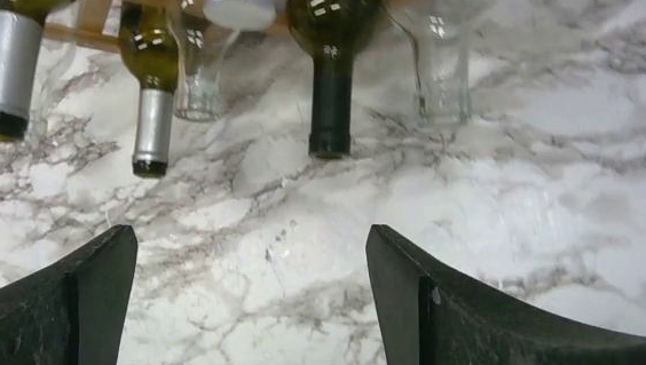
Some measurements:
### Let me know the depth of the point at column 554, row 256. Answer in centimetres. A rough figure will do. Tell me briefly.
In this image, the depth of the point at column 554, row 256 is roughly 38 centimetres.

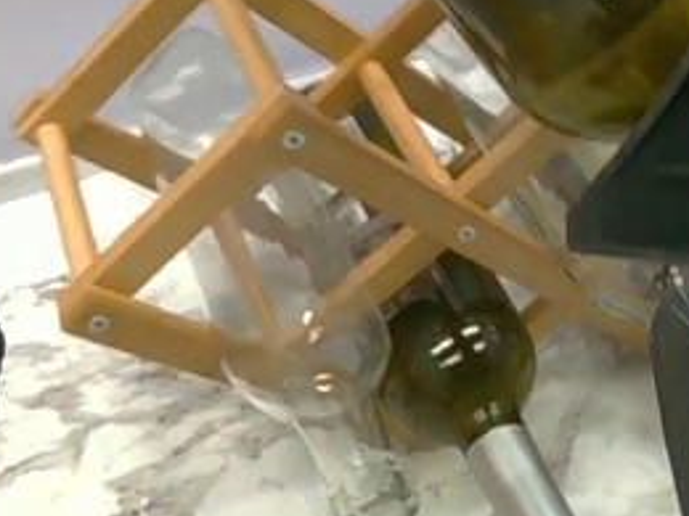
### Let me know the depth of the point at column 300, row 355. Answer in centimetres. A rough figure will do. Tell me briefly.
In this image, the depth of the point at column 300, row 355 is roughly 44 centimetres.

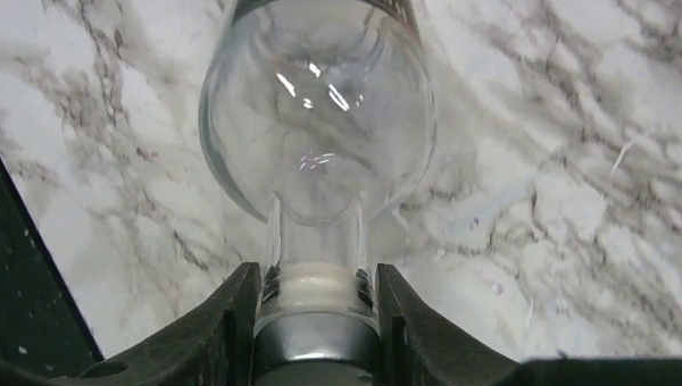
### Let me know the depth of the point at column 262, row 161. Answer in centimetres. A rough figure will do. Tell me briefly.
In this image, the depth of the point at column 262, row 161 is roughly 18 centimetres.

